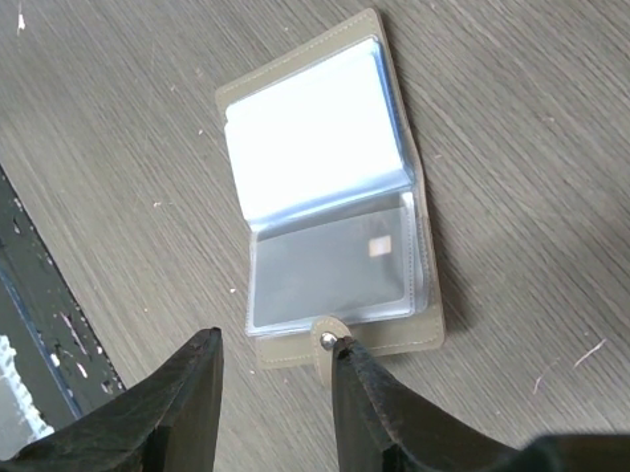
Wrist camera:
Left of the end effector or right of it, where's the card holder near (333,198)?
right
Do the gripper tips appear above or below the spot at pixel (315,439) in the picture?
above
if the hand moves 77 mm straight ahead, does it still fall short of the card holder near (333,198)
yes
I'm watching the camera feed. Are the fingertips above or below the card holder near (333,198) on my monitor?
below
